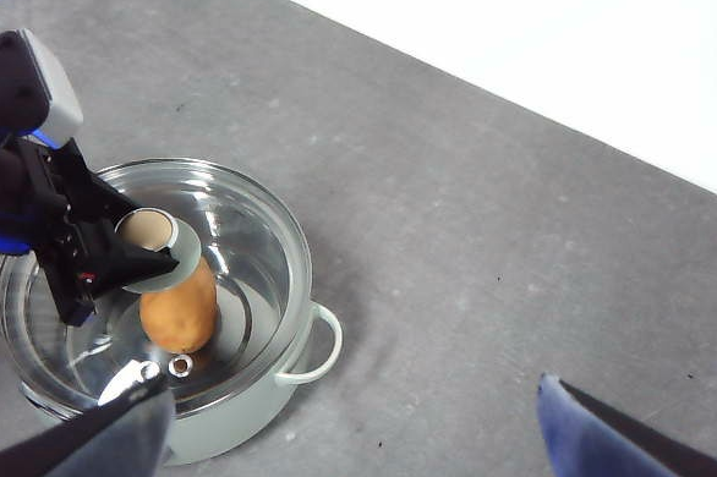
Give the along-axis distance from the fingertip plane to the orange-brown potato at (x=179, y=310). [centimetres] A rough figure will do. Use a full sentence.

Along the gripper's pointing direction, the orange-brown potato at (x=179, y=310) lies ahead of the fingertips by 30 centimetres.

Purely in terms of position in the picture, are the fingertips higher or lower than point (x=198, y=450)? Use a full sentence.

In the picture, the fingertips appear higher than point (x=198, y=450).

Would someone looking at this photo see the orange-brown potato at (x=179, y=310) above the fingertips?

Yes.

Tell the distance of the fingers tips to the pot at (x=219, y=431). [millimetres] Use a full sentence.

The distance separating the pot at (x=219, y=431) from the fingertips is 329 millimetres.

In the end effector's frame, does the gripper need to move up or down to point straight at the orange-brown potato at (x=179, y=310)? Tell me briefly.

You'd move down.

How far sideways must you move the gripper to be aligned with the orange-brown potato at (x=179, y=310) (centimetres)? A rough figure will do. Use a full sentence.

Taken left-right from the claw, the orange-brown potato at (x=179, y=310) is located 15 centimetres to the left.

